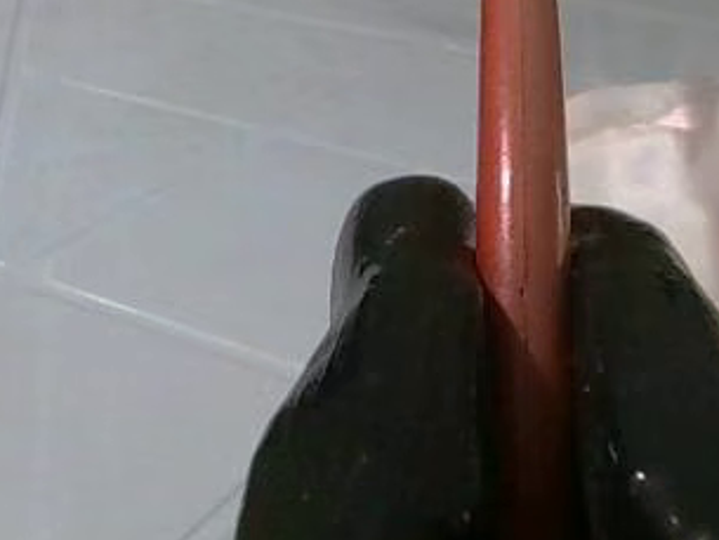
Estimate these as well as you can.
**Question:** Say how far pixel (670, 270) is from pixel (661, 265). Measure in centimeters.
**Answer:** 0.1 centimeters.

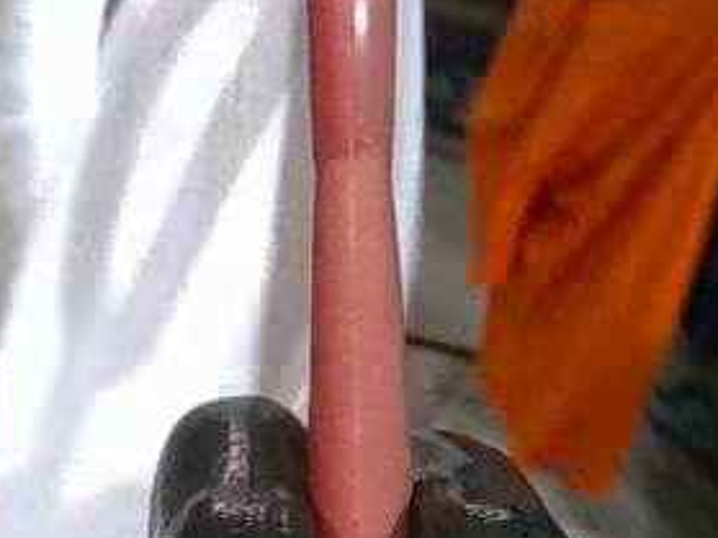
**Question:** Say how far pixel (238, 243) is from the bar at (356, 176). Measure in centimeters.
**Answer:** 5.6 centimeters.

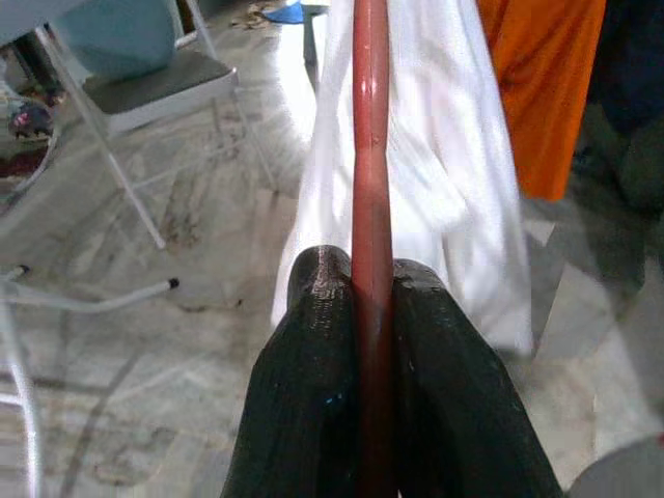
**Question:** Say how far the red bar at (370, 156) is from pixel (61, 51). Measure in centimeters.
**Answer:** 138.0 centimeters.

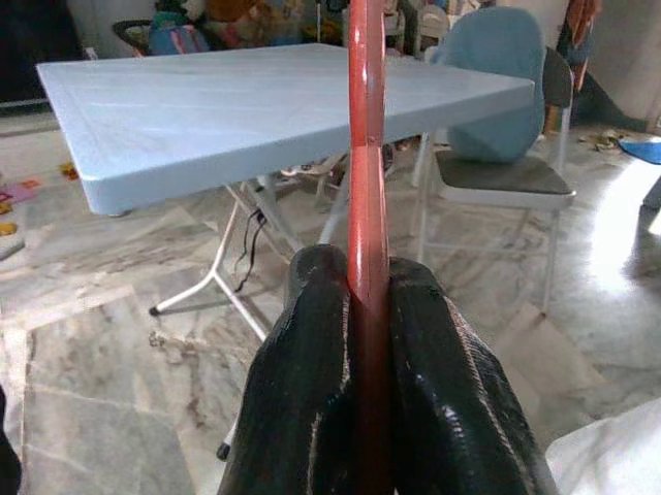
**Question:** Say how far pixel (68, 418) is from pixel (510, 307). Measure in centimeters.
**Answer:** 126.2 centimeters.

